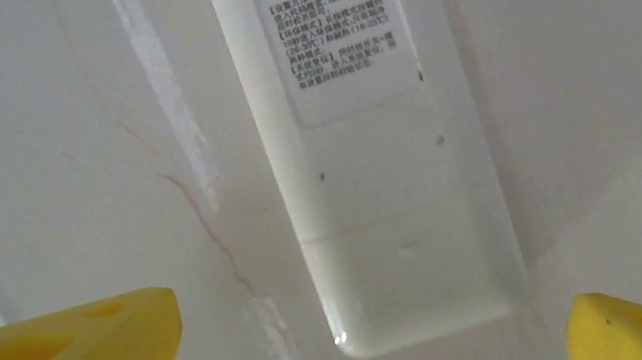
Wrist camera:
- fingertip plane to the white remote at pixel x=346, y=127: 0.029 m
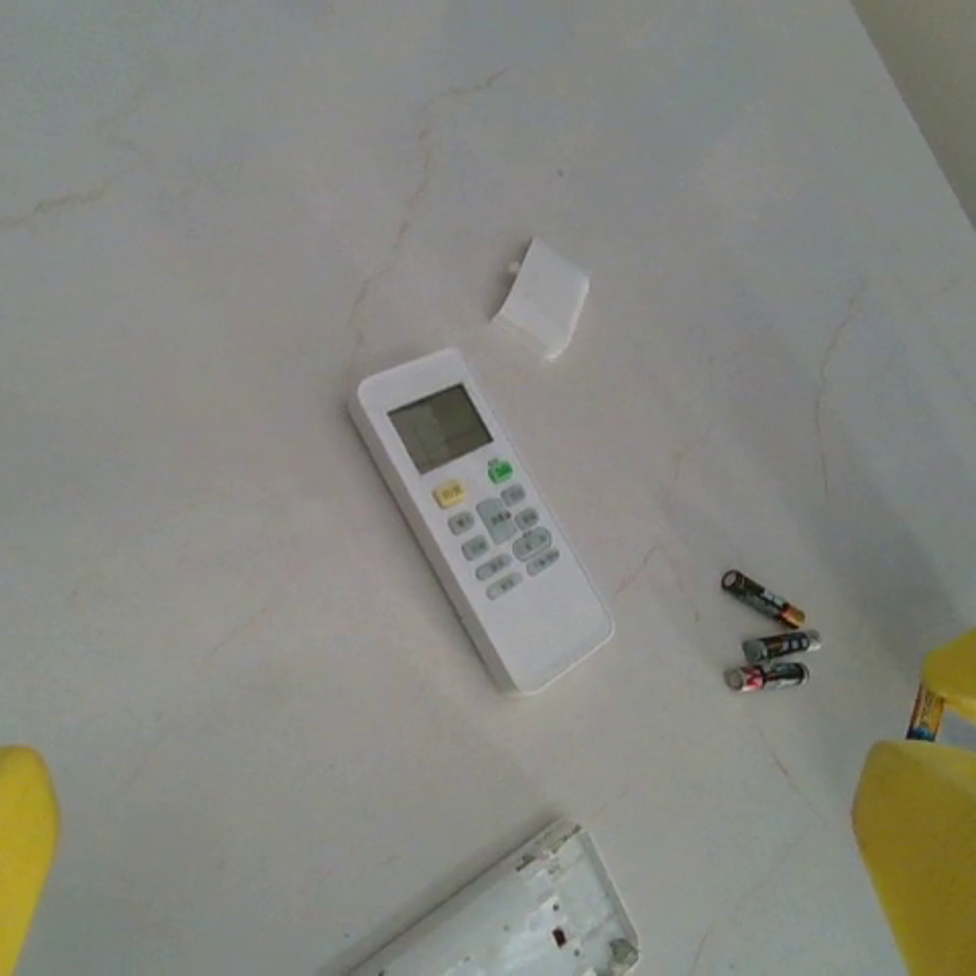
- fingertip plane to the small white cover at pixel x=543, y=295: 0.294 m
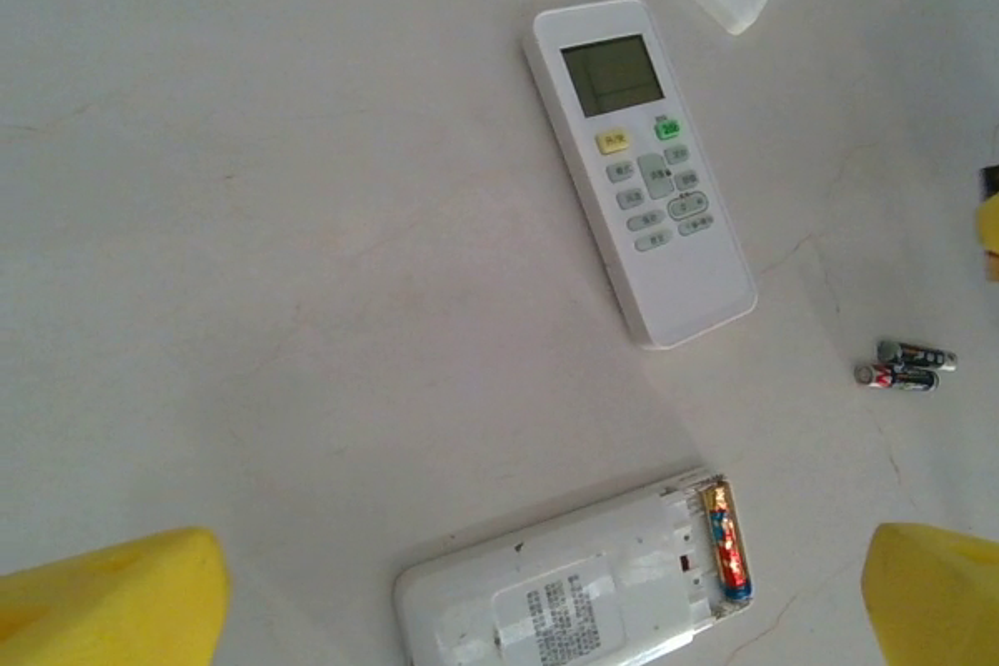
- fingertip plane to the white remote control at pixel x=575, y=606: 0.077 m
